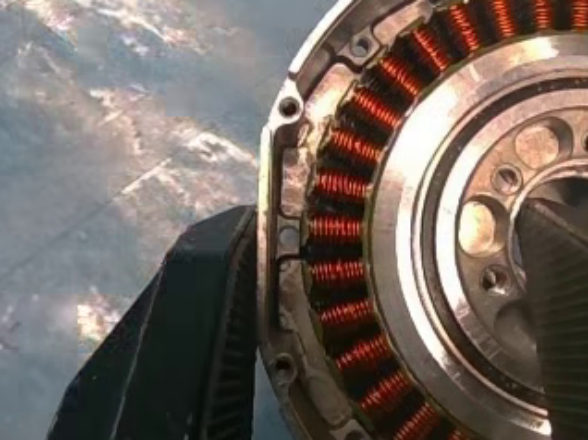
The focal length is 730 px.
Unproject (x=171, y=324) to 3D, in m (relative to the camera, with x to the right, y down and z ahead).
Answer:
(-0.012, 0.010, 0.072)

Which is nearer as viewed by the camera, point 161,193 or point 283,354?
point 283,354

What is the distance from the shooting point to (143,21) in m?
0.136

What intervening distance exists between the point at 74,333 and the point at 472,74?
0.077 m

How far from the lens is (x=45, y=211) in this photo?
0.129m

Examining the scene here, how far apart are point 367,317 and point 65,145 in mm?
66

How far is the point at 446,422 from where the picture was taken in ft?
0.331

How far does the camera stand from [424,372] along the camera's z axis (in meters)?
0.100

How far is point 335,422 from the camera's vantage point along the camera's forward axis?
0.099m

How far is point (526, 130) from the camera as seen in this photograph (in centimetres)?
10.1

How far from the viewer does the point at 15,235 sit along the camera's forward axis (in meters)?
0.128

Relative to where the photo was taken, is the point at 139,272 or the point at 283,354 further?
the point at 139,272

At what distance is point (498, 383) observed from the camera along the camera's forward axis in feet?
0.329

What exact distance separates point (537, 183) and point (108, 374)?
0.064m

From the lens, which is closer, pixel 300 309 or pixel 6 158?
pixel 300 309

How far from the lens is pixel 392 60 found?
0.101 m

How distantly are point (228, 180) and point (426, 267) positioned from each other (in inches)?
1.71

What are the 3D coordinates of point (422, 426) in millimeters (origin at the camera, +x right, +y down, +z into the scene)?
(17, 28, 100)

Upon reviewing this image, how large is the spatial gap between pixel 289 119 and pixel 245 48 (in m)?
0.040

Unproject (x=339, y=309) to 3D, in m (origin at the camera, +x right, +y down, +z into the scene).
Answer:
(0.006, 0.012, 0.100)
